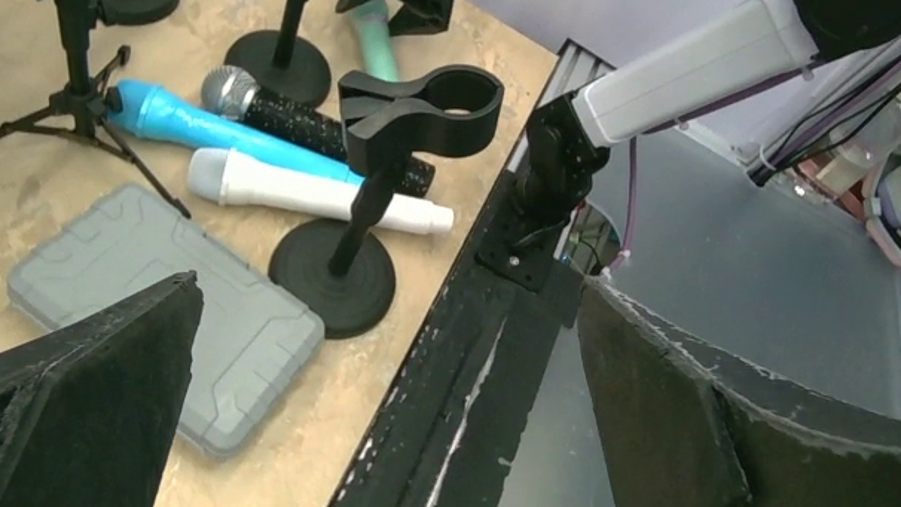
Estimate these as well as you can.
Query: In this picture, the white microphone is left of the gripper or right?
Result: left
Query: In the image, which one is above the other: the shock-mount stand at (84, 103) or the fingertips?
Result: the shock-mount stand at (84, 103)
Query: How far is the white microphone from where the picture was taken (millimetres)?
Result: 532 millimeters
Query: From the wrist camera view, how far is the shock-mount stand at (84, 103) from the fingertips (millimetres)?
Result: 436 millimeters
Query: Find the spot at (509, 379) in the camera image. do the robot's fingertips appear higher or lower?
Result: higher
